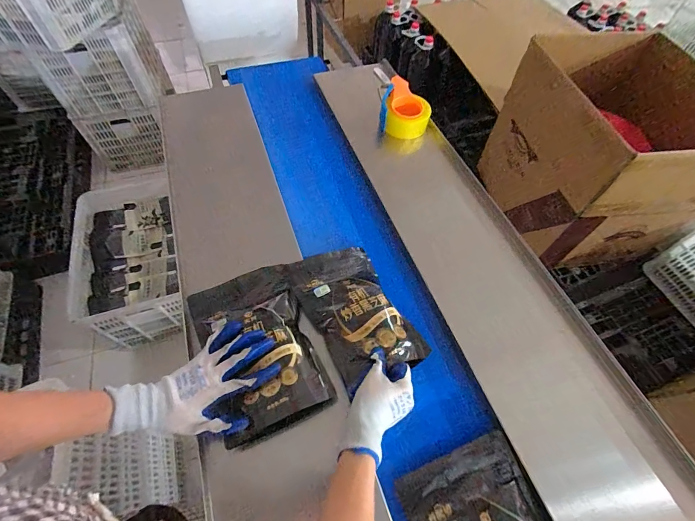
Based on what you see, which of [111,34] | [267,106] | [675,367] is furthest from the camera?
[111,34]

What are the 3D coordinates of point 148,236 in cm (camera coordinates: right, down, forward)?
(-79.7, -9.7, 135.0)

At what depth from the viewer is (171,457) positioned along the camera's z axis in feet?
3.466

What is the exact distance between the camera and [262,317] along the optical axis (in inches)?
21.25

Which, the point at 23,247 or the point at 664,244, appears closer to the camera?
the point at 664,244

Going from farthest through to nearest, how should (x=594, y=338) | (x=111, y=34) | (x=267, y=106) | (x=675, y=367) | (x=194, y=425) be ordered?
(x=111, y=34) > (x=675, y=367) > (x=267, y=106) > (x=594, y=338) > (x=194, y=425)

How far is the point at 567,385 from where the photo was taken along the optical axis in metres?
0.578

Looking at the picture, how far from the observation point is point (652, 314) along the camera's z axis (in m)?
1.253

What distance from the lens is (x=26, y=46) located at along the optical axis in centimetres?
114.7

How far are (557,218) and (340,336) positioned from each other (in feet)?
3.360

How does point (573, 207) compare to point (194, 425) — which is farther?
point (573, 207)

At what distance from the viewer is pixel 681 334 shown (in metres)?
1.200

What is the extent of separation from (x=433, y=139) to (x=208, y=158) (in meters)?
0.733

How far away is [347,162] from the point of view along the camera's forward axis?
103.9 cm

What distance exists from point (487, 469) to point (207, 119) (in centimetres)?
110.6

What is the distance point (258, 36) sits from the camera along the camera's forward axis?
152.0 cm

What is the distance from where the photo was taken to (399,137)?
0.849 m

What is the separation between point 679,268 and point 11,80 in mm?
2980

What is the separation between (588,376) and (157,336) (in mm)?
1338

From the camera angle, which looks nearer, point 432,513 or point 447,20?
point 432,513

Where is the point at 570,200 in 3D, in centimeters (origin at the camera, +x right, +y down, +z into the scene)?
(74.6, -20.1, 112.6)

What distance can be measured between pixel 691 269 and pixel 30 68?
2.881 meters

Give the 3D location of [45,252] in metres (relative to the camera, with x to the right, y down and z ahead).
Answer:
(-1.273, -0.035, 1.419)
